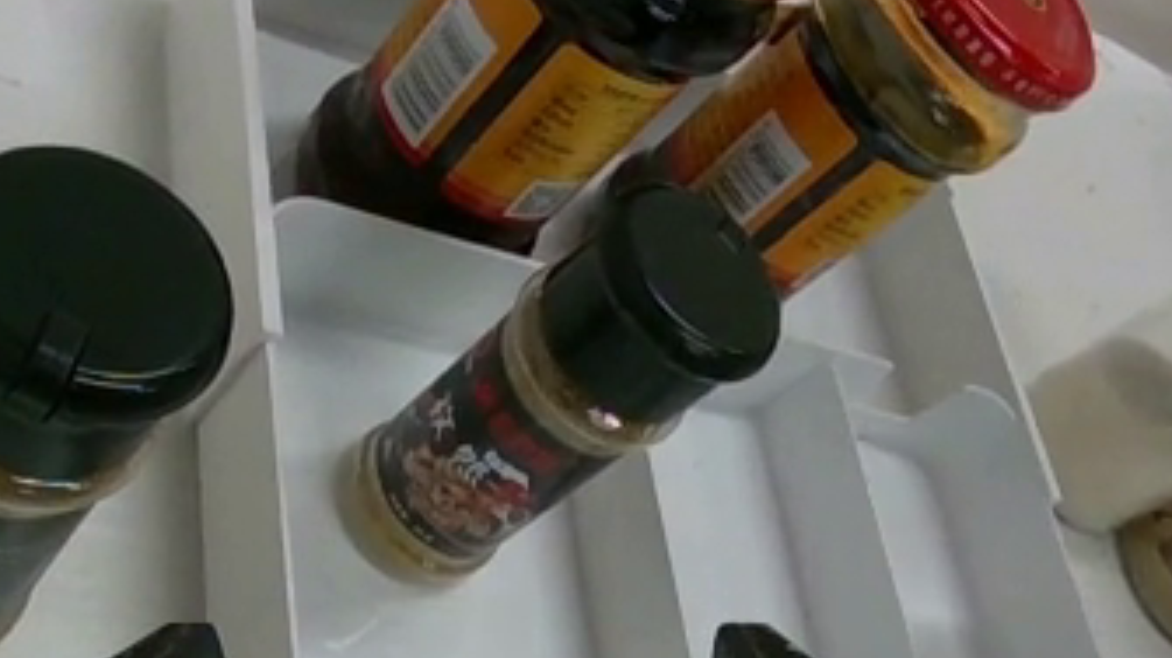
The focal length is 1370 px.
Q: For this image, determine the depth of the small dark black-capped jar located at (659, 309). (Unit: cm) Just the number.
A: 23.3
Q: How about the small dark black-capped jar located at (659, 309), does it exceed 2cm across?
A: yes
